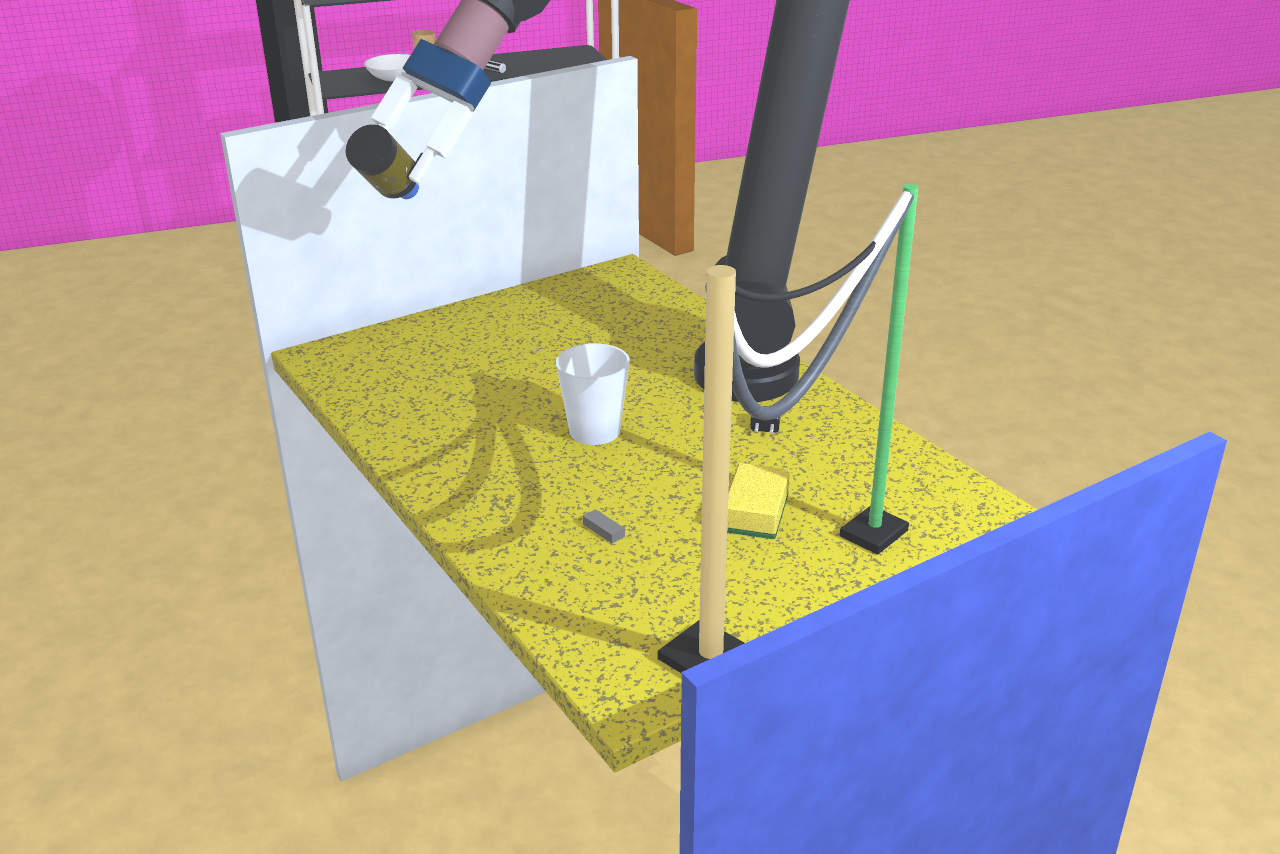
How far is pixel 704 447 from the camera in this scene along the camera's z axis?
1154 mm

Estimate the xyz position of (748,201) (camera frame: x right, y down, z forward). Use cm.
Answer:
(13.5, -28.0, 161.9)

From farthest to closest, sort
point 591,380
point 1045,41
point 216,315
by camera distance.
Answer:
point 1045,41
point 216,315
point 591,380

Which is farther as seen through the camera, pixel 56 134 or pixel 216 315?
pixel 56 134

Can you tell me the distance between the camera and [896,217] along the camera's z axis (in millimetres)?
1244

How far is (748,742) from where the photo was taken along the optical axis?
1054mm

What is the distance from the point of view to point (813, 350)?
364.4cm

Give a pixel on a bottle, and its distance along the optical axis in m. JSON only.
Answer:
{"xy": [381, 161], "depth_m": 1.549}

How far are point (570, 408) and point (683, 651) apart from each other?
0.43 m

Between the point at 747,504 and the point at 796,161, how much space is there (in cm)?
43.1

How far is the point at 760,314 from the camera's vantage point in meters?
1.66

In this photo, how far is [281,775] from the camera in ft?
7.58

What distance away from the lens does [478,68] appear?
1.59 meters

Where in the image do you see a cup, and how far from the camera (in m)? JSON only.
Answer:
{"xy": [593, 396], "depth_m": 1.588}

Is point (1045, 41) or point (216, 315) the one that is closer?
point (216, 315)

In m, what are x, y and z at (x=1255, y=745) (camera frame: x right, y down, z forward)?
(1.110, 0.574, 2.352)

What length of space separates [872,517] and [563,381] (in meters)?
0.41

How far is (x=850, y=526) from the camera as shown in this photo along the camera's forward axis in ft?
4.79

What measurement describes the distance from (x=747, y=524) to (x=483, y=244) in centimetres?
72.9
